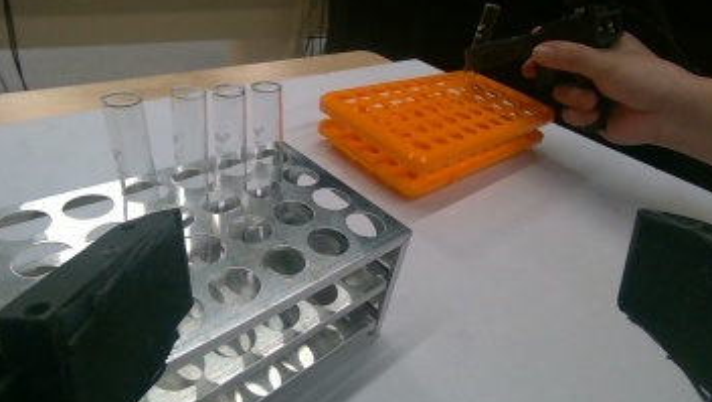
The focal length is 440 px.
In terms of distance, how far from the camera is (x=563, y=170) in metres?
0.472

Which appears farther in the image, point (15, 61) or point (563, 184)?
point (15, 61)

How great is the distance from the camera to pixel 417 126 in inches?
14.87

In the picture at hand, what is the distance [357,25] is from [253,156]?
1.401m

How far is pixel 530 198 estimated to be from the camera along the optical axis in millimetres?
409

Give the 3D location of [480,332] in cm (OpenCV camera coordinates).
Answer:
(7.5, 8.0, 26.2)

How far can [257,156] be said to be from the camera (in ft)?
0.762

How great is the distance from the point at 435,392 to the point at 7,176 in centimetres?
30.9

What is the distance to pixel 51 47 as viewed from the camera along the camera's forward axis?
4.469 ft

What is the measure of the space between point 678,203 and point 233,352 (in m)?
0.485

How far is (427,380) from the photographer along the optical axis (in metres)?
0.227

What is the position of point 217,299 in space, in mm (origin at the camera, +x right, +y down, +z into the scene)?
(-49, 35, 154)

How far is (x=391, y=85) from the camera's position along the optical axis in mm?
441

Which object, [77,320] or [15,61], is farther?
[15,61]

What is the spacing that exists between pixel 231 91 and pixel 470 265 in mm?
201

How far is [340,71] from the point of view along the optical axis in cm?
59.6

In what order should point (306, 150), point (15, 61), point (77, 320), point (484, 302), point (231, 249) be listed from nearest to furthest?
point (77, 320), point (231, 249), point (484, 302), point (306, 150), point (15, 61)

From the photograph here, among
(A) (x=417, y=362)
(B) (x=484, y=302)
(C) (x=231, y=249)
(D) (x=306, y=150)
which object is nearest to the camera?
(C) (x=231, y=249)

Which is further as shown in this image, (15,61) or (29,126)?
(15,61)

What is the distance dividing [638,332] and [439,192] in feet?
0.589

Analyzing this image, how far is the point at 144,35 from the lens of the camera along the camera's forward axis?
5.012 feet

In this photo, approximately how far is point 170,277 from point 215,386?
95 mm

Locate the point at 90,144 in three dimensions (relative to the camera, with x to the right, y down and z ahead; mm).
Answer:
(-210, -45, 347)
